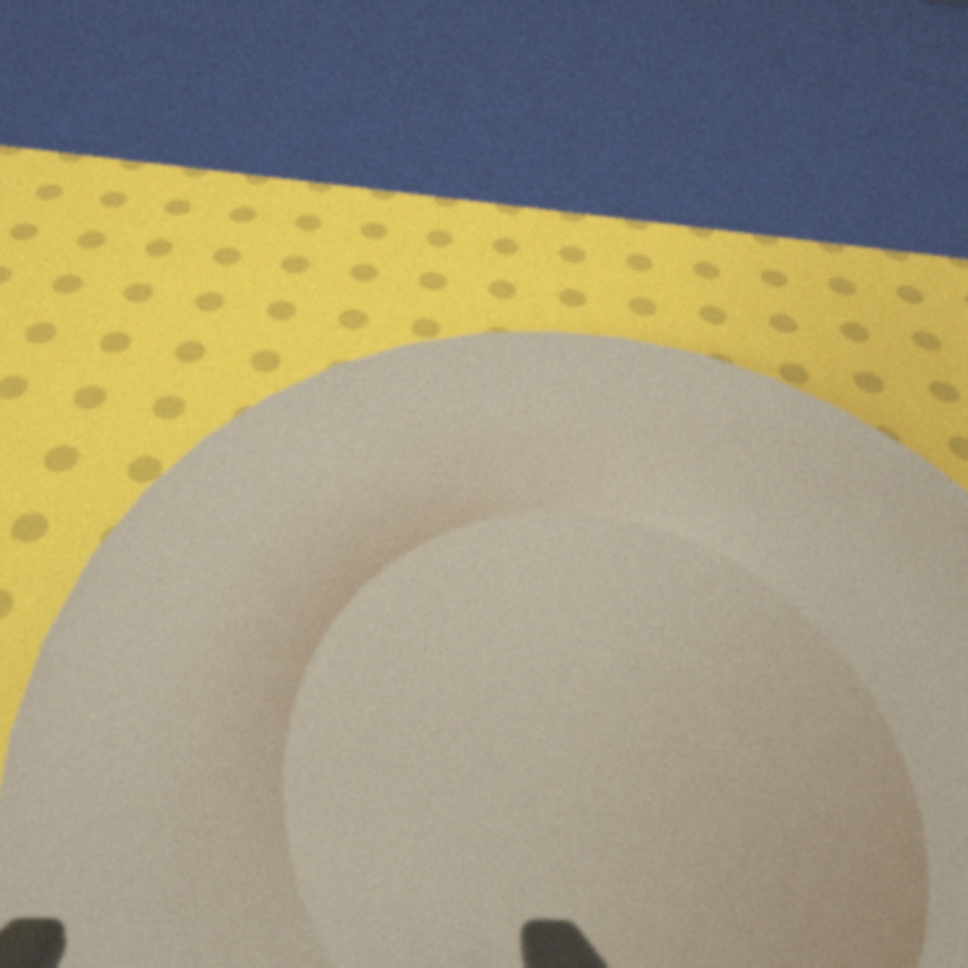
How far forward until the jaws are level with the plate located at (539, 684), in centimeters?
Counting only the direction the gripper points, the plate located at (539, 684) is ahead of the jaw tips by 5.8 cm.
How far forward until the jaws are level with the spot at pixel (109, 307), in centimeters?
Counting only the direction the gripper points, the spot at pixel (109, 307) is ahead of the jaw tips by 12.4 cm.
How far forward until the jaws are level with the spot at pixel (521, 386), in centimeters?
Counting only the direction the gripper points, the spot at pixel (521, 386) is ahead of the jaw tips by 9.6 cm.
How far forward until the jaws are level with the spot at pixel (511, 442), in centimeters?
Counting only the direction the gripper points, the spot at pixel (511, 442) is ahead of the jaw tips by 8.8 cm.
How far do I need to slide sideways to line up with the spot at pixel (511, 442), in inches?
Seen from the wrist camera, the spot at pixel (511, 442) is offset from the fingertips by 1.2 in right.
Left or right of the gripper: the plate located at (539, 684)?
The lateral correction needed for the plate located at (539, 684) is to the right.
